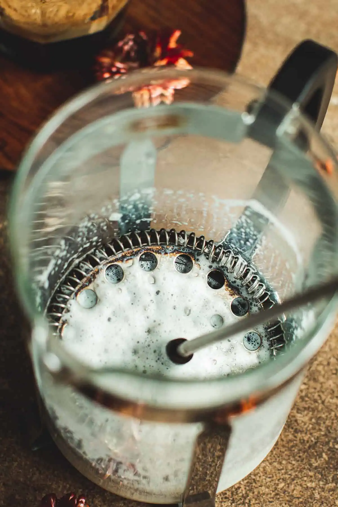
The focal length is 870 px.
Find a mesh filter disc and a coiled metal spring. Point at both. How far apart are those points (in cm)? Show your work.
Mesh filter disc: at (162, 304), depth ≈ 26.1 cm
Coiled metal spring: at (164, 240), depth ≈ 27.2 cm
Offset across the image ≈ 1.9 cm
Depth offset = 27.2 - 26.1 = 1.1 cm
Distance = √(offset across the image² + depth offset²) = √(1.9² + 1.1²) = 2.2 cm
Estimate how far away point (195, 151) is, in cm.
26.4
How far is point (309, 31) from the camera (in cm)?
38.1
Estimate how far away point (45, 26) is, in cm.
28.4
